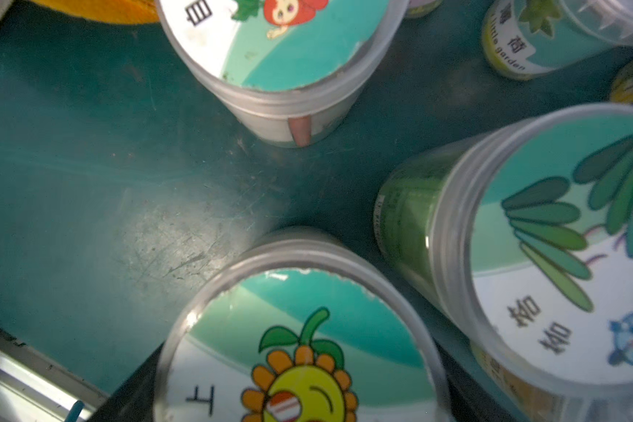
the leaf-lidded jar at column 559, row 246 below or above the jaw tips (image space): above
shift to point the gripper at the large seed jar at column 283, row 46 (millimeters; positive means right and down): [-5, -96]
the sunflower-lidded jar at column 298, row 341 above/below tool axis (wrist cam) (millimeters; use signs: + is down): -33
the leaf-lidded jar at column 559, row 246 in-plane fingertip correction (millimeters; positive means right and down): [75, -47]
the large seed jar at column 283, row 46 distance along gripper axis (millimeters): 27
